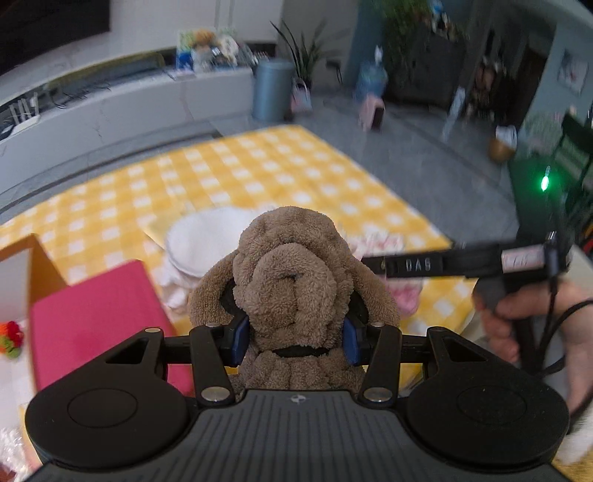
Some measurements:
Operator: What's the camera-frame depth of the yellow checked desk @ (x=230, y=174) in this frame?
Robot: 480 mm
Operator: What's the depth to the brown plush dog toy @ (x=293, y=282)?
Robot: 121 mm
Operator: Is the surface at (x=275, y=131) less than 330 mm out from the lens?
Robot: No
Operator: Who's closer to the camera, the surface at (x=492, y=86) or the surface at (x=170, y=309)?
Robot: The surface at (x=170, y=309)
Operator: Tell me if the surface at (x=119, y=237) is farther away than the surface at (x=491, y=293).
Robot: Yes
